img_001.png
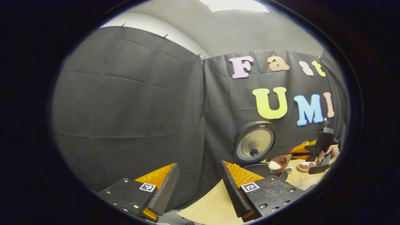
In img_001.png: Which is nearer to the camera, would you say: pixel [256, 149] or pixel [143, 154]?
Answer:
pixel [256, 149]
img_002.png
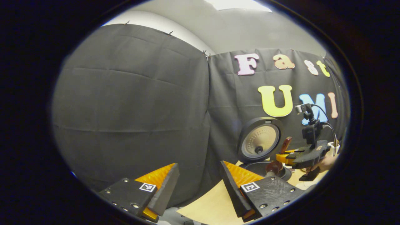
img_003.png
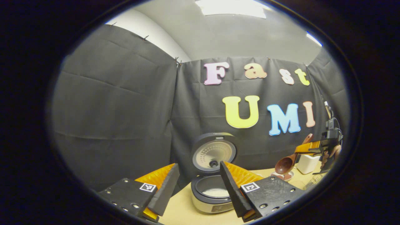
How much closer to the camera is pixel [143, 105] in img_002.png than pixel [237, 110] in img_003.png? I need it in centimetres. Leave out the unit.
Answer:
28.9
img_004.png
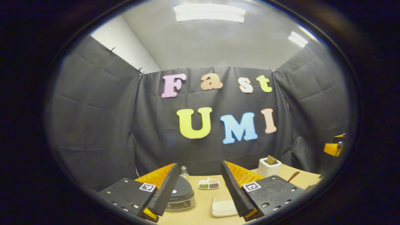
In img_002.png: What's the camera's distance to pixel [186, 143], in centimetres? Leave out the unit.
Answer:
83.5
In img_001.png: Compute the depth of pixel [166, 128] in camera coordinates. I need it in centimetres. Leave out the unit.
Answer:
73.4
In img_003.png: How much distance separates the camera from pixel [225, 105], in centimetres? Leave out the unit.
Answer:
92.8
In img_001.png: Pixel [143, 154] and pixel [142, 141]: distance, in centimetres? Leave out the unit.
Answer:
10.7
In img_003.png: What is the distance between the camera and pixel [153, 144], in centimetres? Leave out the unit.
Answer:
79.2
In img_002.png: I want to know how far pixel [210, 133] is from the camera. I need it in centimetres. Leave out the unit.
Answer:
103.5
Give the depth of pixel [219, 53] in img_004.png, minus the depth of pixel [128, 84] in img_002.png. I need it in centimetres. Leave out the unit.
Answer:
170.3
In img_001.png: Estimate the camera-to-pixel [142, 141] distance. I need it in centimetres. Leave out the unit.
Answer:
55.8
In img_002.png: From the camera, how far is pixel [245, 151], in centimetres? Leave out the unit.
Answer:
45.1
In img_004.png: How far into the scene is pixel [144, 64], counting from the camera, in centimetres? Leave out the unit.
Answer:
201.1
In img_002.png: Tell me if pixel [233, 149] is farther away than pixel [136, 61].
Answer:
yes
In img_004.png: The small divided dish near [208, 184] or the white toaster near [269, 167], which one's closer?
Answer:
white toaster
